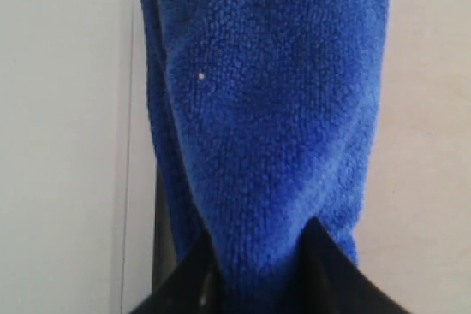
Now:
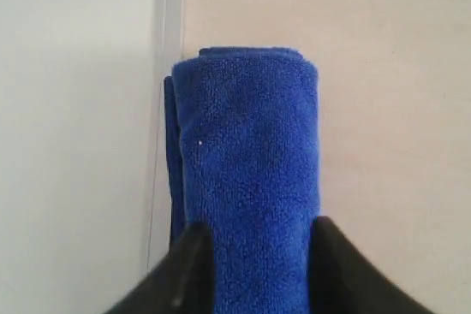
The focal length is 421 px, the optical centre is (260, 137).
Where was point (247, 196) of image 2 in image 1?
[280, 166]
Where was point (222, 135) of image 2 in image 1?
[238, 63]
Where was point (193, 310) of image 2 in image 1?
on the gripper
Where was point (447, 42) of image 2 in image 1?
out of view
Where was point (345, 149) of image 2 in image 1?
[421, 97]
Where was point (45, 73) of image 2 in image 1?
out of view
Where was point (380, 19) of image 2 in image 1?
out of view
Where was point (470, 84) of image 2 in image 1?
out of view
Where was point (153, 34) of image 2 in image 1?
out of view
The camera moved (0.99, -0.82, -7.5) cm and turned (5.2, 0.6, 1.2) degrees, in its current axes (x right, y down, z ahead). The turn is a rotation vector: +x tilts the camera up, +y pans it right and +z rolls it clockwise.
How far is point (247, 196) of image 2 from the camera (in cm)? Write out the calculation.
Same point in image 1: (280, 166)
Lens distortion: small
Without the rotation = (280, 166) rotated by (-5.2, -0.6, -1.2) degrees = (277, 204)
Disparity in x = 277 − 247 = 30 px
Pixels from centre = 277 − 260 = 17 px
Depth = (focal length × move right − pixels from centre × move ahead) / disparity = (421 × 0.99 − 17 × (-7.5)) / 30 = (416.79 − (-127.5)) / 30 = 544.29 / 30 = 18.1 cm
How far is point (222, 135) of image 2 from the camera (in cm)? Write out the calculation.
Same point in image 1: (238, 63)
Lens distortion: small
Without the rotation = (238, 63) rotated by (-5.2, -0.6, -1.2) degrees = (233, 102)
Disparity in y = 102 − 135 = -33 px
Pixels from centre = 102 − 137 = -35 px
Depth = (focal length × move down − pixels from centre × move ahead) / disparity = (421 × (-0.82) − (-35) × (-7.5)) / (-33) = (-345.22 − 262.5) / (-33) = -607.72 / (-33) = 18.4 cm
